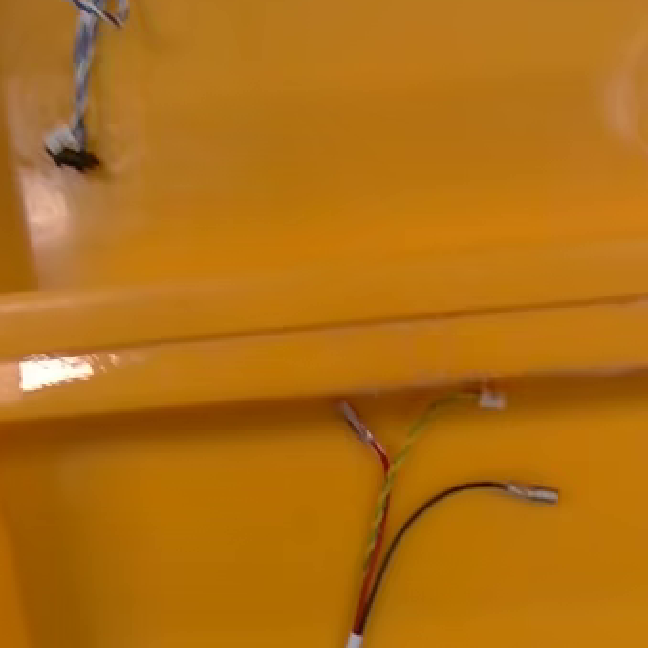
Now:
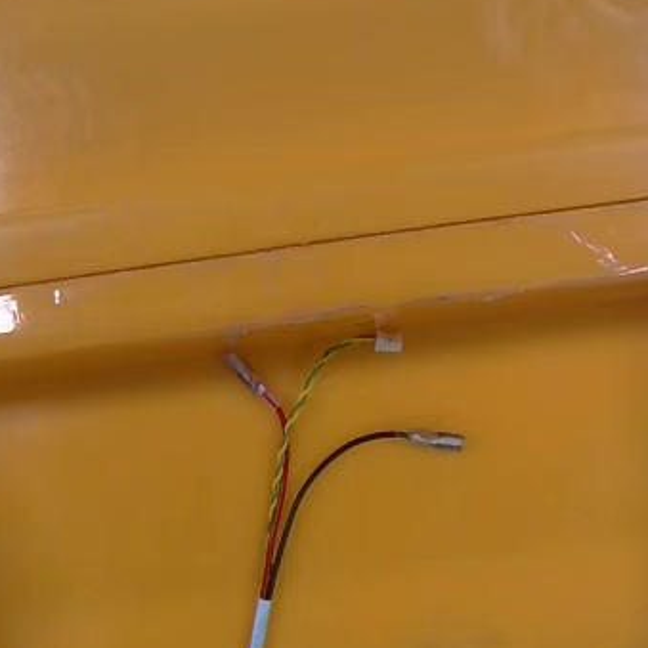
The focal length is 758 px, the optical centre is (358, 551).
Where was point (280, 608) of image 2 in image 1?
[370, 643]
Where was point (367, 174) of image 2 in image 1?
[504, 255]
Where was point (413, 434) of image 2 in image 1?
[510, 486]
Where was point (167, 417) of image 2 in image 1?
[277, 457]
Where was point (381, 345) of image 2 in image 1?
[485, 400]
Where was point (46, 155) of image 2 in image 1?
[186, 212]
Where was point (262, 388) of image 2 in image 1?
[369, 435]
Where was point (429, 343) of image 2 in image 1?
[530, 400]
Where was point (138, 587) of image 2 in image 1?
[237, 615]
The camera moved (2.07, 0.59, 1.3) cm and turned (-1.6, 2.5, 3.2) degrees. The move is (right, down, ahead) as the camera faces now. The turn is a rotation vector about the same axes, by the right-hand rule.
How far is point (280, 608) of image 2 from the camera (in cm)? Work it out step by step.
In image 1: (370, 643)
Lens distortion: small
Corrected for the turn = (370, 643) rotated by (1.6, -2.5, -3.2) degrees = (341, 622)
Shift in x = 341 - 280 = 61 px
Pixels from centre = 341 - 358 = -17 px
Depth = (focal length * move right - pixels from centre * move ahead) / shift = (758 * 2.07 - (-17) * 1.3) / 61 = (1569.06 - (-22.1)) / 61 = 1591.16 / 61 = 26.1 cm
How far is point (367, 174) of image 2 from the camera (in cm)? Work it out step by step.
In image 1: (504, 255)
Lens distortion: small
Corrected for the turn = (504, 255) rotated by (1.6, -2.5, -3.2) degrees = (454, 226)
Shift in x = 454 - 367 = 87 px
Pixels from centre = 454 - 358 = 96 px
Depth = (focal length * move right - pixels from centre * move ahead) / shift = (758 * 2.07 - 96 * 1.3) / 87 = (1569.06 - 124.8) / 87 = 1444.26 / 87 = 16.6 cm
